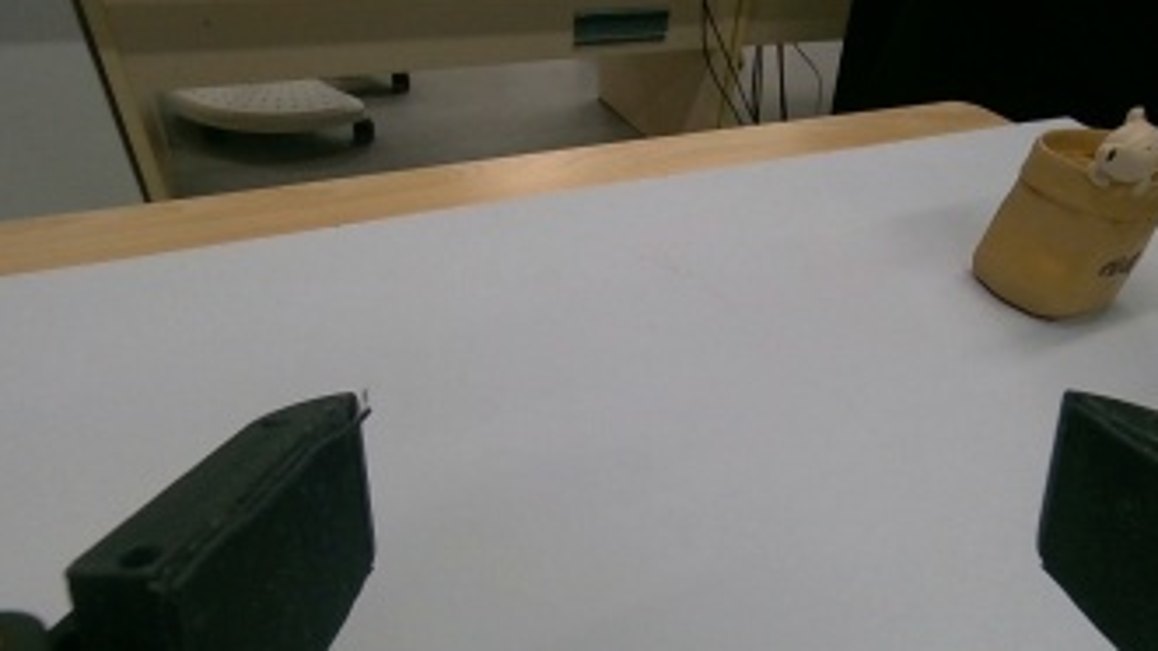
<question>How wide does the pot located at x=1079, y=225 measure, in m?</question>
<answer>0.074 m.</answer>
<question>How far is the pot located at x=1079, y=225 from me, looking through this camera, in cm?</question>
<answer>36.8 cm.</answer>
